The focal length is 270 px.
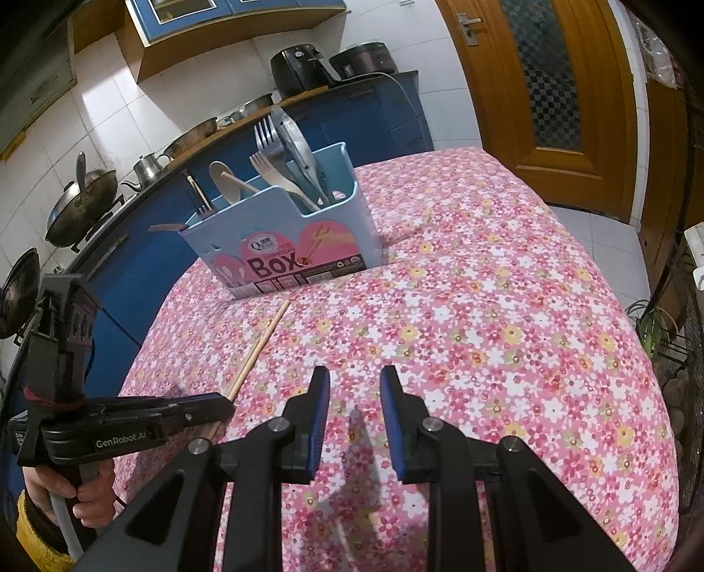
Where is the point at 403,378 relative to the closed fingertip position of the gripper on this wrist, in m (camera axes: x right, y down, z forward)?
(0.030, 0.008, 0.031)

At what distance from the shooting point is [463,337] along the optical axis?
161mm

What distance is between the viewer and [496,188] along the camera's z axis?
27.3cm

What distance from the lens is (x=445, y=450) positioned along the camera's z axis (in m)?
0.065

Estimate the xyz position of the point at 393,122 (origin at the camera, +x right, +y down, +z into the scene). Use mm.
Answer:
(182, -827, 1007)

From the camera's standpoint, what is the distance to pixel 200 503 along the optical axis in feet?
0.153

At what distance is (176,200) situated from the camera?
527 millimetres

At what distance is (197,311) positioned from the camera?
32.2 centimetres

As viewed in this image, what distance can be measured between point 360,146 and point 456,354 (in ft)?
3.308

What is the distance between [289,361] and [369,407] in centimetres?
7.9

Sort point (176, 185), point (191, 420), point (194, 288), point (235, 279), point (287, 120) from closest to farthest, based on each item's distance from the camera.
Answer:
point (191, 420), point (287, 120), point (235, 279), point (194, 288), point (176, 185)

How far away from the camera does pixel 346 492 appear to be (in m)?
0.121

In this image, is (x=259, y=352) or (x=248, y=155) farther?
(x=248, y=155)

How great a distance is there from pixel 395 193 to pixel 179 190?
1.760 feet

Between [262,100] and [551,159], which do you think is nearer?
[262,100]

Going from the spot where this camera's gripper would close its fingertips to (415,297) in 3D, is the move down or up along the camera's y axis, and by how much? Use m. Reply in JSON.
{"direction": "up", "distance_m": 0.043}

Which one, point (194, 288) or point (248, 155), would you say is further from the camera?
point (248, 155)

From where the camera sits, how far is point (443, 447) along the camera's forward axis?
67 mm

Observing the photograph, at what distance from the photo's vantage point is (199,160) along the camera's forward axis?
537 millimetres

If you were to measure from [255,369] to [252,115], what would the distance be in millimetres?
730

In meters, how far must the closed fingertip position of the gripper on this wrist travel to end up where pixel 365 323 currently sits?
0.077

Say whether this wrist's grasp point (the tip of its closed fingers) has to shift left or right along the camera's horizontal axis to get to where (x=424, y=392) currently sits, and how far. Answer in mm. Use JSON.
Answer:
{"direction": "right", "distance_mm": 41}

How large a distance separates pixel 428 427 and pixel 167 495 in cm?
8.0

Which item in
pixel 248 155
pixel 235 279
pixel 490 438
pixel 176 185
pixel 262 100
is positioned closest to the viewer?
pixel 490 438

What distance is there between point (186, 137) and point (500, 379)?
0.965m

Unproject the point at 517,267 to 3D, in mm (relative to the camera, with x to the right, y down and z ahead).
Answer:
(128, -30, 180)

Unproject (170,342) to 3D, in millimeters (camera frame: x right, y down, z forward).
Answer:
(-243, 48, 298)
